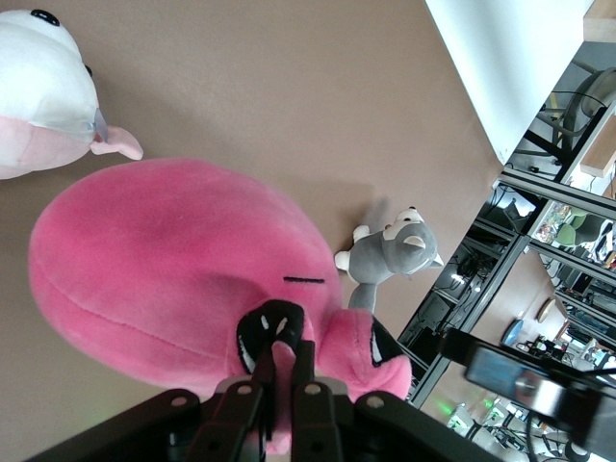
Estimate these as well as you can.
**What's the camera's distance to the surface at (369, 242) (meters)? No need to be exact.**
around 0.75 meters

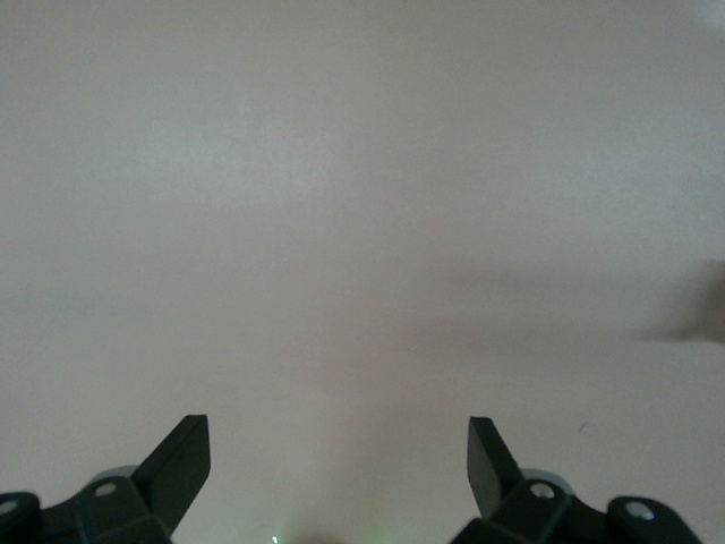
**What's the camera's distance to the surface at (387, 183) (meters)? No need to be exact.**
around 0.61 meters

